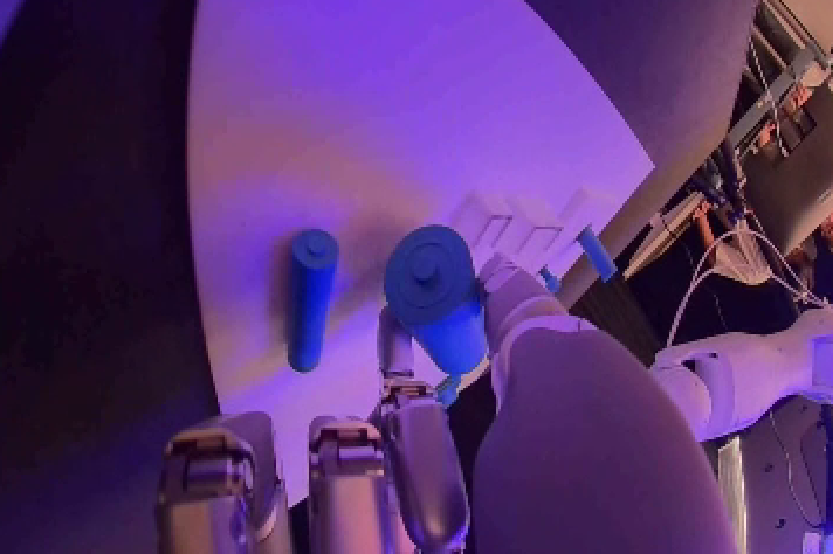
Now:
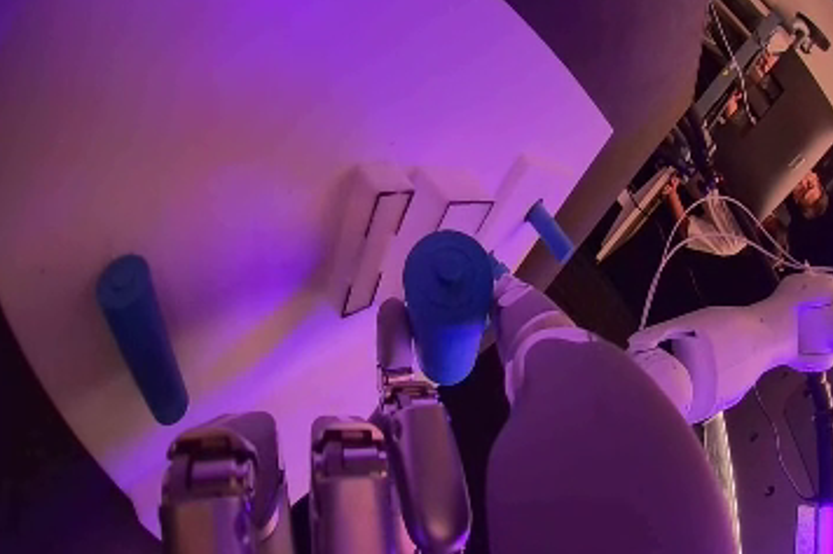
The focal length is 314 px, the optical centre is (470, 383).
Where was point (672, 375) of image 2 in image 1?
[692, 392]
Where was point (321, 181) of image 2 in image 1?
[449, 199]
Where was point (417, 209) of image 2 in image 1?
[511, 230]
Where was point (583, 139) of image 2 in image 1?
[627, 171]
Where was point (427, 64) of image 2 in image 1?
[533, 122]
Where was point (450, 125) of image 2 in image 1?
[538, 166]
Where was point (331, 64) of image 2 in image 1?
[477, 118]
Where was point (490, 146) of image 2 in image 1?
[560, 181]
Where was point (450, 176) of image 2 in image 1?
[532, 205]
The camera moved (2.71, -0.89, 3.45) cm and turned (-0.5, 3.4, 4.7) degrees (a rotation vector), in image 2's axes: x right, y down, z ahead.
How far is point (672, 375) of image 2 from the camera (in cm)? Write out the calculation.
In image 1: (692, 392)
Lens distortion: too large to triangulate
Estimated depth ~ 31.4 cm
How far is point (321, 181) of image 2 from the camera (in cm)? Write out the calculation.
In image 1: (449, 199)
Lens distortion: too large to triangulate
Estimated depth ~ 8.7 cm
